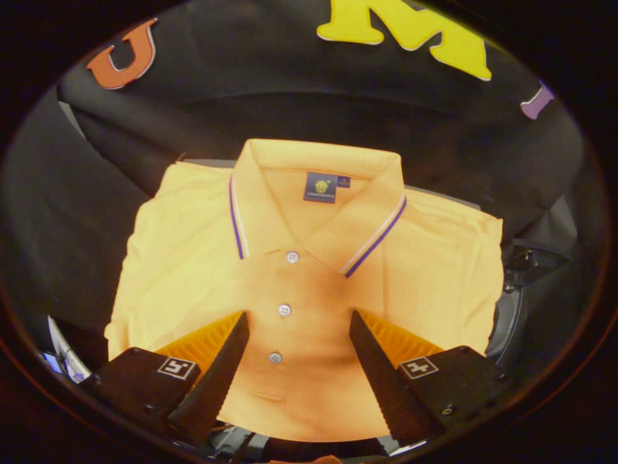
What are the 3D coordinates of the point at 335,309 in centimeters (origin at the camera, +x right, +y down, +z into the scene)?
(1.8, 6.0, 13.1)

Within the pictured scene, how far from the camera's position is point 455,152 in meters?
0.451

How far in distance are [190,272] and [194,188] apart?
3.56 inches

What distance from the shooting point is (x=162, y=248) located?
0.149m

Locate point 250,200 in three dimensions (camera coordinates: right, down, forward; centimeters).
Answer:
(-4.5, -2.8, 15.7)

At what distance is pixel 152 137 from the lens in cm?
49.6

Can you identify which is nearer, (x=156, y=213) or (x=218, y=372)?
(x=218, y=372)

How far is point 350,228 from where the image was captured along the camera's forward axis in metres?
0.146

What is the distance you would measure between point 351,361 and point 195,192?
20.6 cm

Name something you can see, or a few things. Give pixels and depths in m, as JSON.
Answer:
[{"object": "folded orange shirt", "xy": [297, 283], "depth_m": 0.138}, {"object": "small square black-and-white marker", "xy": [176, 368], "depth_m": 0.054}]

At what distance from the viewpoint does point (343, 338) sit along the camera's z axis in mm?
123

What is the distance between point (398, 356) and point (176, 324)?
0.157m

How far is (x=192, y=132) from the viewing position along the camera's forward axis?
510mm

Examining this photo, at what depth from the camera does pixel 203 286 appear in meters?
0.137

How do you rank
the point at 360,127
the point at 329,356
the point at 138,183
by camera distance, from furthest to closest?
1. the point at 138,183
2. the point at 360,127
3. the point at 329,356

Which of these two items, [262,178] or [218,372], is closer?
[218,372]

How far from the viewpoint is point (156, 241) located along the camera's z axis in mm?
151

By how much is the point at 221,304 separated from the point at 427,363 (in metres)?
0.137
